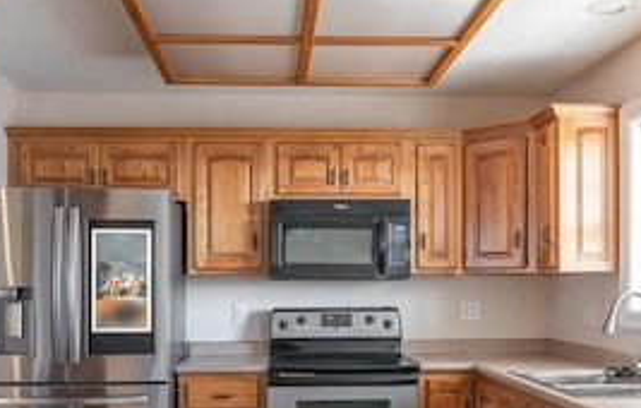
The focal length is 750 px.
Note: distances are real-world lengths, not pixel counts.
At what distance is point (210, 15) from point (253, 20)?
166mm

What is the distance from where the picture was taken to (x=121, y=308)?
136 inches

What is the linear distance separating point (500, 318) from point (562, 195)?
1.12 meters

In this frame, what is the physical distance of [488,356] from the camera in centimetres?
431

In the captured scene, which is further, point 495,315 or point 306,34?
point 495,315

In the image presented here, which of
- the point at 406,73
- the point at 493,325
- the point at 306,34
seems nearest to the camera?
the point at 306,34

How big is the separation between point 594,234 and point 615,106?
0.60 metres

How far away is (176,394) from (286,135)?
4.97ft

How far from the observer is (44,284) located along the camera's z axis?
337cm

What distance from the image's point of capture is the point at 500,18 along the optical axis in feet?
10.7

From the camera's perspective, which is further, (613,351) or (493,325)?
(493,325)

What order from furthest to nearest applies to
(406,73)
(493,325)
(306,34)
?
(493,325) → (406,73) → (306,34)

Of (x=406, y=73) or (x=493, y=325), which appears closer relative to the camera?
(x=406, y=73)

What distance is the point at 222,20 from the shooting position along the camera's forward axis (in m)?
2.93

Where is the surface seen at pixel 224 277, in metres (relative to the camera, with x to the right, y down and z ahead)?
(-0.56, 0.44, 4.34)

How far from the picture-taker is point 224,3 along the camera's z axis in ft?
9.14

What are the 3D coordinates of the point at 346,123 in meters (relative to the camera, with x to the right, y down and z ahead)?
(0.16, -0.45, 4.50)

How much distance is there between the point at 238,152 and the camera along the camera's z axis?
13.7 ft

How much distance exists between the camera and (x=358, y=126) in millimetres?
4493

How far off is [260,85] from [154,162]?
0.76 m

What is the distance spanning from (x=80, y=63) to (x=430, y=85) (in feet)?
5.74

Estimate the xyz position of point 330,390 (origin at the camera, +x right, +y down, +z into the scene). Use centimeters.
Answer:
(5, 95, 371)

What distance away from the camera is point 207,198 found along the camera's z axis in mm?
4122
